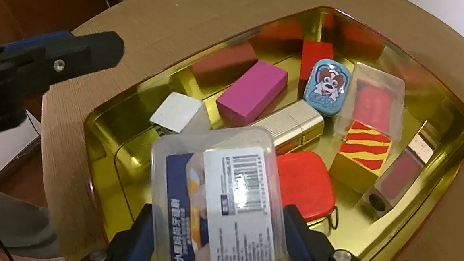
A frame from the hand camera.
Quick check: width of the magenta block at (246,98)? approximately 3.8 centimeters
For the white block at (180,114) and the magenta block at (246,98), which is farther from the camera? the magenta block
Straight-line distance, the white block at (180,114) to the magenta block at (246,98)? approximately 6.4 centimeters
